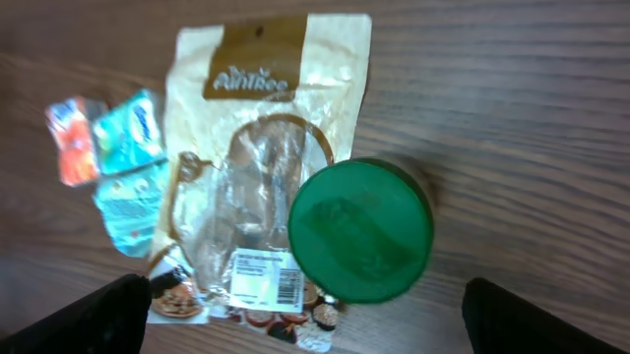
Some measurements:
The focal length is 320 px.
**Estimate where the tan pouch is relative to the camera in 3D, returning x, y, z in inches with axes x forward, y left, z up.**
[8.6, 1.2, 0.7]

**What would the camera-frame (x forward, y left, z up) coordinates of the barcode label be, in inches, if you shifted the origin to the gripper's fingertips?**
[4.9, 1.2, -1.4]

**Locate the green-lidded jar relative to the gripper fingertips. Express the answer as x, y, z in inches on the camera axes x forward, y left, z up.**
[1.8, -0.8, 0.4]

